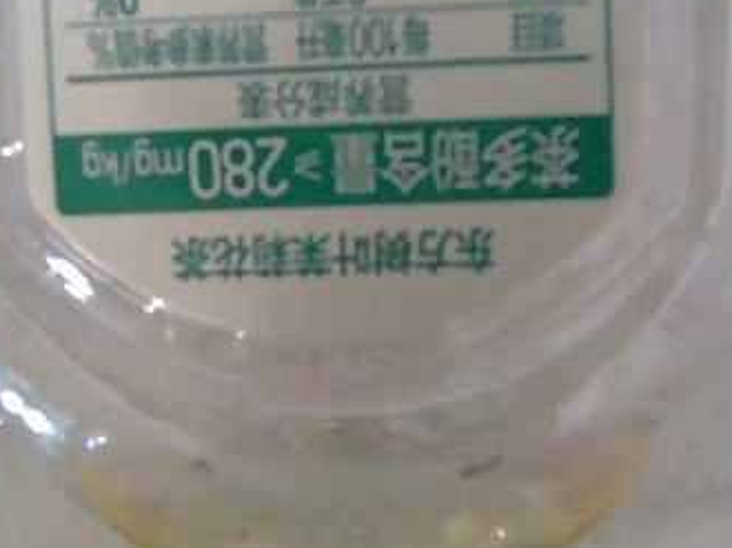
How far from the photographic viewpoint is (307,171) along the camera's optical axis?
0.061 metres

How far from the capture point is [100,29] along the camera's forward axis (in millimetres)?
61

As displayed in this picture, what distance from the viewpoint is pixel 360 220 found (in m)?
0.062

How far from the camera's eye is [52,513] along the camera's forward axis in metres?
0.143

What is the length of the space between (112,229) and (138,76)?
11 mm

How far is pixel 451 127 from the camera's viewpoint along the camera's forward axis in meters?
0.061

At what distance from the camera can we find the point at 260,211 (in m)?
0.062

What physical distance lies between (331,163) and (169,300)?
0.050 feet

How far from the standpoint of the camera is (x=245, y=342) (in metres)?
0.065

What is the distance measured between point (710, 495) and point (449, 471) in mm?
87

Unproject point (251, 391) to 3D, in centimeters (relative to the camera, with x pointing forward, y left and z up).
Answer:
(6.7, 0.9, -0.9)

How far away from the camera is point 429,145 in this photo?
6.1 cm

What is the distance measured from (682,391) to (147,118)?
104 mm

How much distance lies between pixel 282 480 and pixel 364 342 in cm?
1.3

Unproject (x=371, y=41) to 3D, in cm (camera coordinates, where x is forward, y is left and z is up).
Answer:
(6.1, 0.0, 1.6)

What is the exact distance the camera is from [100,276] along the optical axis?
0.208 ft

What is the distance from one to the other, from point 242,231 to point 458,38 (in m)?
0.020

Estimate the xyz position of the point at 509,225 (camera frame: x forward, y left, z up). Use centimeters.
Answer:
(6.2, -1.0, 0.3)
